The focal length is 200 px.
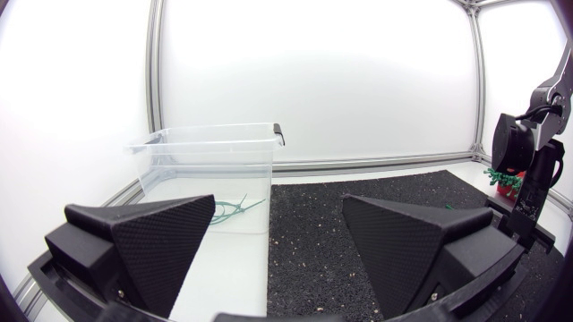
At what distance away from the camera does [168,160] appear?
0.296m

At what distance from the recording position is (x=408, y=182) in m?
0.475

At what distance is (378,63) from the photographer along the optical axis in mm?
564

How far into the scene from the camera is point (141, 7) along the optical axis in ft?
1.315

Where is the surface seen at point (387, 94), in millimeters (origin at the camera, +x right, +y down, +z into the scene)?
(363, -171, 591)

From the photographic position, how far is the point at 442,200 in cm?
35.8

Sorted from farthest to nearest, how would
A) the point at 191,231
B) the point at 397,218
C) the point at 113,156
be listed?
the point at 113,156
the point at 191,231
the point at 397,218

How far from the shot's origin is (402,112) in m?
0.606

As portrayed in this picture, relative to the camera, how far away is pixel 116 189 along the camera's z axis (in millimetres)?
382

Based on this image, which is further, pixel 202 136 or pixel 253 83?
pixel 253 83

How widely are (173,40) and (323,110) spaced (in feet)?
1.745

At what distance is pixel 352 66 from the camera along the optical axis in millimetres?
567

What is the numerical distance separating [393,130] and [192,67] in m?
0.689

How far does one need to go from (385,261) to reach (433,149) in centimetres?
82.6

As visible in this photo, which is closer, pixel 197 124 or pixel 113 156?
pixel 113 156

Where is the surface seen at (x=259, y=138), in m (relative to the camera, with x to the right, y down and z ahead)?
(-0.040, -0.016, 0.433)

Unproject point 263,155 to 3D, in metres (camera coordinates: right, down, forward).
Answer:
(-0.021, 0.014, 0.294)

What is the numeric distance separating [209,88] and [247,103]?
0.127 metres

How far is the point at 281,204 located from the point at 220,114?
33.3cm

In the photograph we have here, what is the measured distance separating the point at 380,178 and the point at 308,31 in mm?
480

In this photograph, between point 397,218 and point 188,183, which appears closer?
point 397,218

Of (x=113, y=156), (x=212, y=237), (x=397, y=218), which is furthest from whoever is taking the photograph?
(x=113, y=156)

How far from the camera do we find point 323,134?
619 mm
